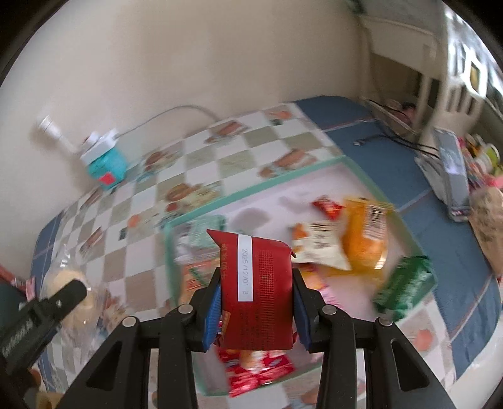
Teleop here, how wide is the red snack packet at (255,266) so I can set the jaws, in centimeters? 4 centimeters.
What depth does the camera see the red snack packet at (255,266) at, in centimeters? 10 centimeters.
